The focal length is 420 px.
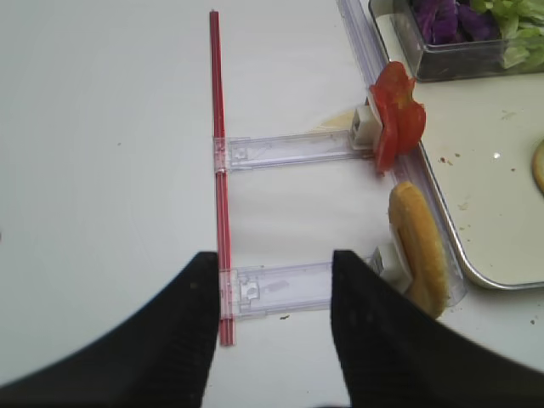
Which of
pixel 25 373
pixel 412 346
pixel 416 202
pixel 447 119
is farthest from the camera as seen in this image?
pixel 447 119

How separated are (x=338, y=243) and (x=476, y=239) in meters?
0.114

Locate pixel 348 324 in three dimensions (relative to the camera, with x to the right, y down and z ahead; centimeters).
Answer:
(1.8, 3.3, 10.0)

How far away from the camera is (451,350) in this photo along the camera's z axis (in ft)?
0.223

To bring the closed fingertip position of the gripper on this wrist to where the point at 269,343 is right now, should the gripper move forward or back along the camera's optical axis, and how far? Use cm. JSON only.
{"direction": "forward", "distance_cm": 18.9}

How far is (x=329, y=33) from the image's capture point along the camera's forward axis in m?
0.499

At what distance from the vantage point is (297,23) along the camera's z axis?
511mm

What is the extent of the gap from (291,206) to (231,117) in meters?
0.123

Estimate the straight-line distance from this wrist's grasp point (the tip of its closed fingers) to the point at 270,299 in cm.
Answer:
21.5

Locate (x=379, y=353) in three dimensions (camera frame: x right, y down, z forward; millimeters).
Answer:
(19, 30, 75)

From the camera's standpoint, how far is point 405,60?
468mm

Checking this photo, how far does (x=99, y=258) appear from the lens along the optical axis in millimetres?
350

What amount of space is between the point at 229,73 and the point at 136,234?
20.9 centimetres

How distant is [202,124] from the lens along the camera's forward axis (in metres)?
0.427

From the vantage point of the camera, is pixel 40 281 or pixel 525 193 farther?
pixel 525 193

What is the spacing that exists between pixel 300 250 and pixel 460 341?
279 millimetres

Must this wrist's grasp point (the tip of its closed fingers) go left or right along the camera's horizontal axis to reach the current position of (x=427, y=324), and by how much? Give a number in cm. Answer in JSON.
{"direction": "right", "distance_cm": 2.8}

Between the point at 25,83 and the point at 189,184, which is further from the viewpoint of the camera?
the point at 25,83

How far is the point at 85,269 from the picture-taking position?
0.345 metres

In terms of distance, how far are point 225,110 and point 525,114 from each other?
0.303 m

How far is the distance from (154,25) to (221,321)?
14.69 inches

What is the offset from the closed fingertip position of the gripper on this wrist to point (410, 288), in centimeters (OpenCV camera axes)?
(9.4, 4.4, 16.9)

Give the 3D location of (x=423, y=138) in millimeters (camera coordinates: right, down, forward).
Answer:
(147, -44, 407)

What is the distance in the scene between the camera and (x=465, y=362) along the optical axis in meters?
0.064

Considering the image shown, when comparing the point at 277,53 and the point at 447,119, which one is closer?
the point at 447,119

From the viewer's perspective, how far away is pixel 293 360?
303 millimetres

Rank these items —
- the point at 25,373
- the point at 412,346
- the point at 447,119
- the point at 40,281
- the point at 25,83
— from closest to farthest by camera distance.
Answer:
the point at 412,346 < the point at 25,373 < the point at 40,281 < the point at 447,119 < the point at 25,83
